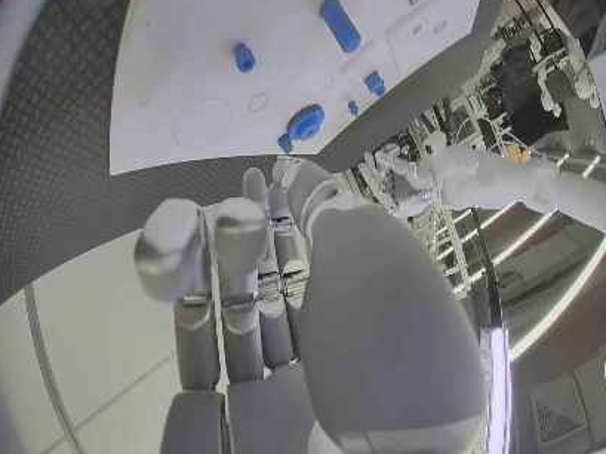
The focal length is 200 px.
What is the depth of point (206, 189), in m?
0.291
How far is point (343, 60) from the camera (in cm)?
20.1
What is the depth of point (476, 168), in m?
0.317
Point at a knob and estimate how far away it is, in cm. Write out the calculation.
Location: (307, 123)
Edge pixels: (290, 136), (322, 110)
Size in pixels = √((322 − 290)² + (136 − 110)²) = 41 px
Real size ≈ 5.7 cm
Distance = focal length × real size / size in pixels = 200 × 5.7 / 41 = 27.8 cm
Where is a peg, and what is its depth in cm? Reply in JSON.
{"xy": [337, 21], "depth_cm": 11.3}
